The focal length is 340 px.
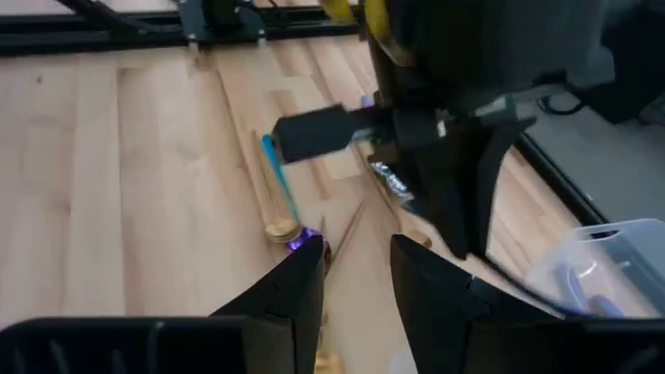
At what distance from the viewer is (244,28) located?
0.538 m

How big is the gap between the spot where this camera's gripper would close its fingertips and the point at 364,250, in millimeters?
258

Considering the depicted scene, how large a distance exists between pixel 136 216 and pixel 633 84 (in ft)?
8.216

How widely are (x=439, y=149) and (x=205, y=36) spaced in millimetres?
474

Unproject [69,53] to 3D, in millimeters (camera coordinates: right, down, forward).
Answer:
(-371, -195, 475)

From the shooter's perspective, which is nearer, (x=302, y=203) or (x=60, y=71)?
(x=302, y=203)

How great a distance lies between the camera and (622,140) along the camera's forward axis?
1943 millimetres

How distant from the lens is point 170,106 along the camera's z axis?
1.460 feet

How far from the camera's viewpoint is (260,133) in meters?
0.440

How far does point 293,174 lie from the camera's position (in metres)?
0.409

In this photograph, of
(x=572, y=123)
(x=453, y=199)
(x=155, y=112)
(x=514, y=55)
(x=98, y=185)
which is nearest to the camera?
(x=514, y=55)

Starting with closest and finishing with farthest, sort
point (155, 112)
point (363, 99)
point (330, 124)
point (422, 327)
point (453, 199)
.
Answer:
point (422, 327)
point (330, 124)
point (453, 199)
point (155, 112)
point (363, 99)

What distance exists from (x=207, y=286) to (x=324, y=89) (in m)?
0.331

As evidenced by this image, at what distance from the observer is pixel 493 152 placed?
0.575ft

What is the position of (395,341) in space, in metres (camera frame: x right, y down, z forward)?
(0.060, 0.139, 0.311)

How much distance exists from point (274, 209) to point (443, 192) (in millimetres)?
233

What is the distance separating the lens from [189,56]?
1.680ft

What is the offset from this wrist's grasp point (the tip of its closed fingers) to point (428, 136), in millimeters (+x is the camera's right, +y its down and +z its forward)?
(37, -44, 53)

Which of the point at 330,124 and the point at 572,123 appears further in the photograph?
the point at 572,123

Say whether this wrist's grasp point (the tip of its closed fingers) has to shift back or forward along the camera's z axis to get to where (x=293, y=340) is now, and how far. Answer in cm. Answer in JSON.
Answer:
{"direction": "back", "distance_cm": 5.3}

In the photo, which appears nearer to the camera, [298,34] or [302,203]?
[302,203]

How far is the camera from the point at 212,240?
343mm

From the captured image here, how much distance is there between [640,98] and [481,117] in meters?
2.434

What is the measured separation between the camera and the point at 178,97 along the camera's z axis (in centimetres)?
45.7

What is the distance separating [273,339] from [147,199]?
36.7 cm

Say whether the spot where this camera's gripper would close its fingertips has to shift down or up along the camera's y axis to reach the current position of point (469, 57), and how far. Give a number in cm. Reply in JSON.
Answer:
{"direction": "up", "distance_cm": 6.9}

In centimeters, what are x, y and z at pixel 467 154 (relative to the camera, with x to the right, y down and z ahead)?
(7.3, -1.9, 18.0)
